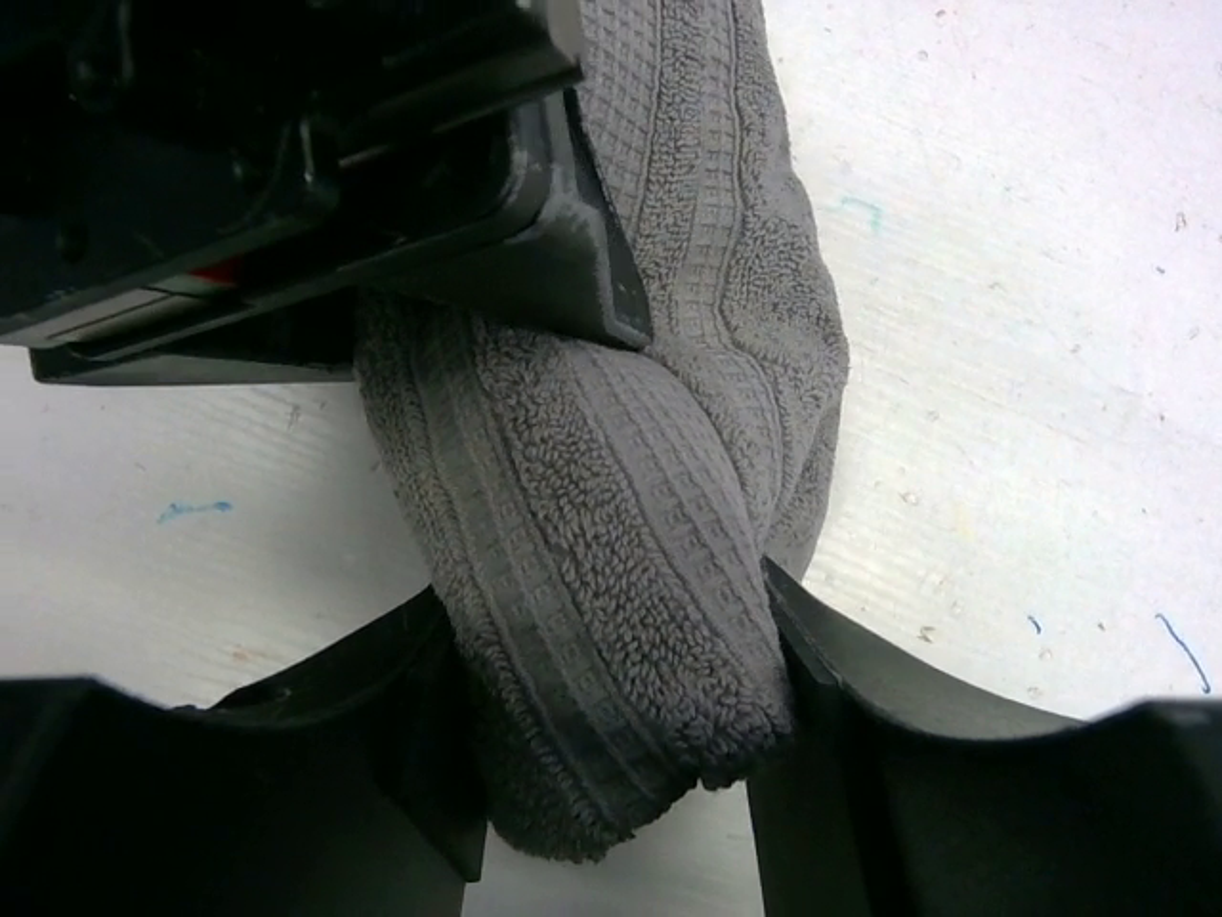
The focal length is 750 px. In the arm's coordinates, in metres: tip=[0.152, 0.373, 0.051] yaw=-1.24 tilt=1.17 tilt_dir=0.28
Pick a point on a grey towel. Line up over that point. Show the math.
Grey towel: at (596, 495)
Where the gripper would land: (619, 560)
Gap right in the picture ≈ -0.008 m
Gap up in the picture ≈ -0.002 m
Picture right, in the arm's axes = (cos(yaw), sin(yaw)) = (cos(-1.24), sin(-1.24)) = (0.325, -0.946)
Picture up, in the arm's axes = (-sin(yaw), cos(yaw)) = (0.946, 0.325)
Move = gap right · picture right + gap up · picture up = -0.008 · (0.325, -0.946) + (-0.002) · (0.946, 0.325) = (-0.004, 0.007) m
Target = tip + move = (0.152, 0.373) + (-0.004, 0.007) = (0.148, 0.380) m
Distance to move = √((-0.004)² + 0.007²) = 0.008 m
Lined up to begin with (within 0.02 m)? 0.008 < 0.02, so yes
